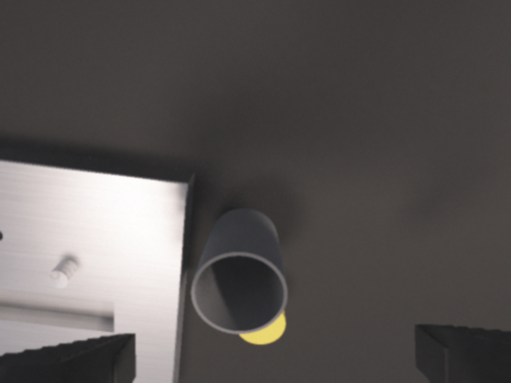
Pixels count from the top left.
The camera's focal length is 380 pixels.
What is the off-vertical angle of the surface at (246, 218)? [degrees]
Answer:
3
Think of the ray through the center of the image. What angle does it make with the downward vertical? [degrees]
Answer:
20
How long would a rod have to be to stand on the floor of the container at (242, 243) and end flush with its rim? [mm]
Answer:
44
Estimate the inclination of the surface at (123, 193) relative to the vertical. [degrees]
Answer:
90
